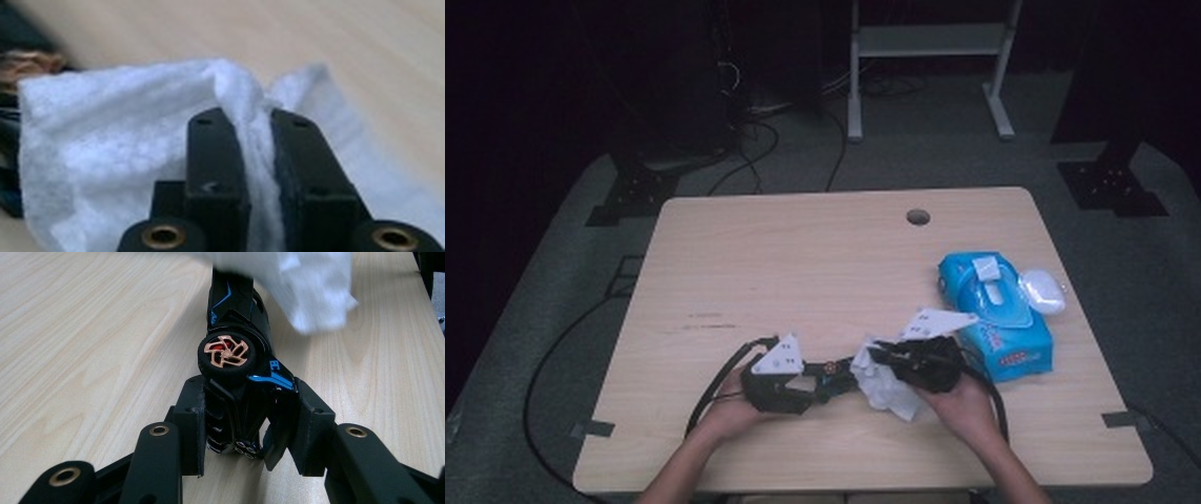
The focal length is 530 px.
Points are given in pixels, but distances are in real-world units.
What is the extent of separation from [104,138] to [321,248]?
0.057 metres

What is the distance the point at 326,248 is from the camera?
0.253 feet

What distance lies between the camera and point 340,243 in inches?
3.02

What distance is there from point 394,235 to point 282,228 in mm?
20

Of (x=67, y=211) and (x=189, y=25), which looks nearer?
(x=67, y=211)

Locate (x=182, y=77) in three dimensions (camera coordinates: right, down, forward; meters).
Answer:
(-0.009, -0.011, 0.114)

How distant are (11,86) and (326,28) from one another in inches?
5.95

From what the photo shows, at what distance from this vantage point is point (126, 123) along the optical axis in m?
0.117

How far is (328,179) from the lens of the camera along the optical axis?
0.080 m

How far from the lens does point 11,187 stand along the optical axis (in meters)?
0.161

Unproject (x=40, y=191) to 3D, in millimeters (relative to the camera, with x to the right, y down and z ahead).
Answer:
(-39, 14, 114)

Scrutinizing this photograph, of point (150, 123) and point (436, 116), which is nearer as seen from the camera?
point (150, 123)

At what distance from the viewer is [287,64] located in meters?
0.232

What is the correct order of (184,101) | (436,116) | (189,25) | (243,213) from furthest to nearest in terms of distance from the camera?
(189,25) > (436,116) > (184,101) > (243,213)

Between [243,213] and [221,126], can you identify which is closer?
[243,213]

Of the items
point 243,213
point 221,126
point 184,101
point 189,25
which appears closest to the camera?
point 243,213

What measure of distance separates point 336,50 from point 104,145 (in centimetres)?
14.9

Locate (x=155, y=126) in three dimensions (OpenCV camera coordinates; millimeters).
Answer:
(-15, 0, 118)

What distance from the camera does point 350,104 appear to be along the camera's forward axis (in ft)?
0.711

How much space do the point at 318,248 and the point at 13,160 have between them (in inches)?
4.37

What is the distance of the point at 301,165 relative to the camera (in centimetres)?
8.5

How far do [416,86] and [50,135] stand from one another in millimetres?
163

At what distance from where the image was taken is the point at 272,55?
0.236 m
